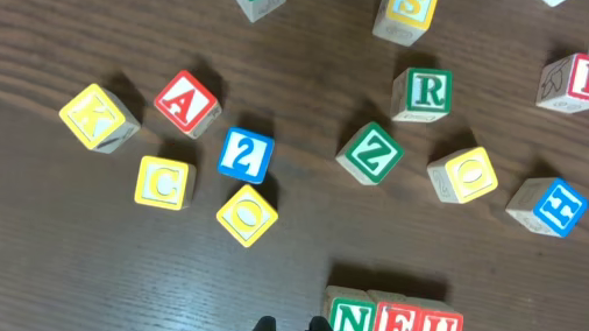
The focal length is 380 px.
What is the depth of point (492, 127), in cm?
27.9
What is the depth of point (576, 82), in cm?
25.1
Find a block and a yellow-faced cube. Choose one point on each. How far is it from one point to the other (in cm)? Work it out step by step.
Block: pixel (96, 115), depth ≈ 23.1 cm
Yellow-faced cube: pixel (246, 216), depth ≈ 24.0 cm
Difference across the image ≈ 11.0 cm
Depth difference = 24.0 − 23.1 = 0.9 cm
Total distance = √(difference across the image² + depth difference²) = √(11.0² + 0.9²) = 11.0 cm
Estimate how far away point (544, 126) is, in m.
0.28
